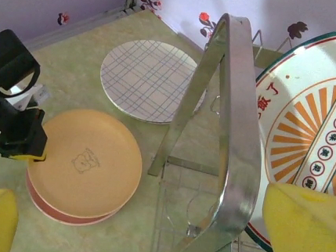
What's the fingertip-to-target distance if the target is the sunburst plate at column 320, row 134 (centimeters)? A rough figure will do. 20
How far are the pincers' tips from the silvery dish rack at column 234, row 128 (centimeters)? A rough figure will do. 12
